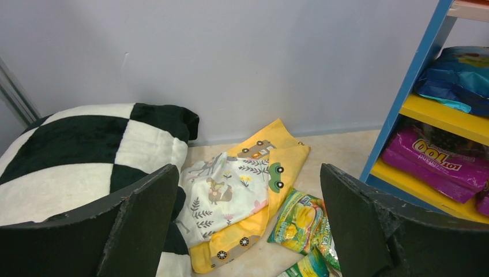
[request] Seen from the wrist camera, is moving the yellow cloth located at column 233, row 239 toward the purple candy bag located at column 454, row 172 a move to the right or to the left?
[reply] right
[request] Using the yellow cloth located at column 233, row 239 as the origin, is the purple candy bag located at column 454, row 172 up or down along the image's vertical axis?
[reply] up
